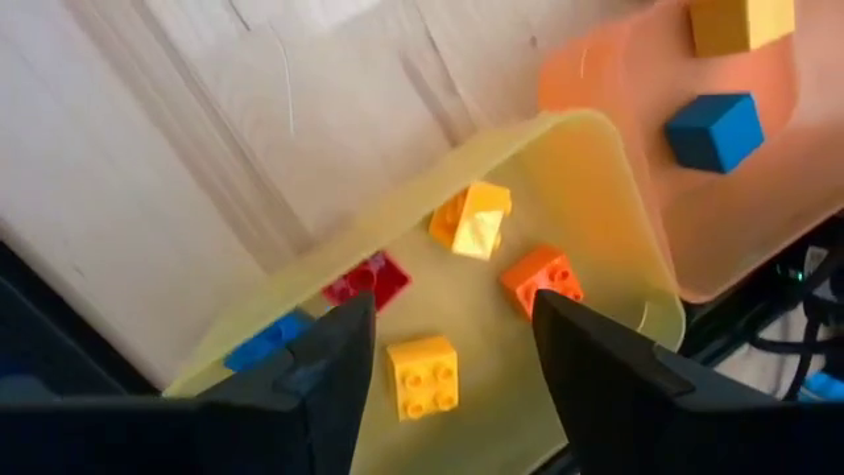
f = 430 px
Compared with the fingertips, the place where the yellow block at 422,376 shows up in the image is lower.
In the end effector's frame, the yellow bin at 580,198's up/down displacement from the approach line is 0.4 centimeters up.
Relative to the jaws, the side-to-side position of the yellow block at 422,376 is 1.0 centimeters left.
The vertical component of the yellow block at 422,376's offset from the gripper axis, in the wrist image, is 7.8 centimeters down.
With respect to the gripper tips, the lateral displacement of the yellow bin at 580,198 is 6.2 centimeters right.
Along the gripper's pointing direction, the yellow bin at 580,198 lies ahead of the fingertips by 9.2 centimeters.
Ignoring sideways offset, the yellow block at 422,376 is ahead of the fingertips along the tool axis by 7.3 centimeters.
